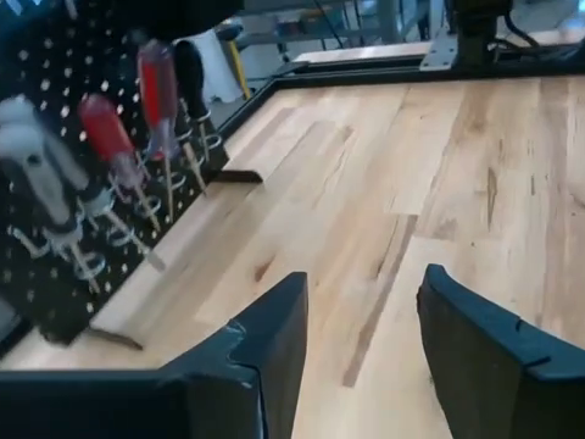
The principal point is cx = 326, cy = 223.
**Give the position of the red handle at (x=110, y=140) in the camera frame (x forward, y left, z up), in mm.**
[308, 169, 65]

